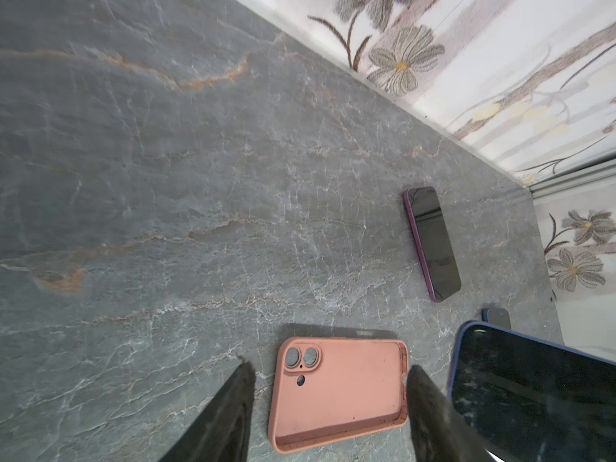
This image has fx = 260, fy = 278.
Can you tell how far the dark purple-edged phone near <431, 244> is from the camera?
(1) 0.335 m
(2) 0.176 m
(1) 0.335 m
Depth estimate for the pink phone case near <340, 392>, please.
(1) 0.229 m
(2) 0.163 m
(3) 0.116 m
(1) 0.229 m
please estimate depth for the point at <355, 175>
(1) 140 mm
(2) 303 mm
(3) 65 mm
(2) 303 mm
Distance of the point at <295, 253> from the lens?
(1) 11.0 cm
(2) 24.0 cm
(2) 24.0 cm
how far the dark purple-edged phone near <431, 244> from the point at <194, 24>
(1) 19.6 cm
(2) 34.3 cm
(2) 34.3 cm
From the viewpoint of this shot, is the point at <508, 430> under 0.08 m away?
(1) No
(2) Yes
(1) No
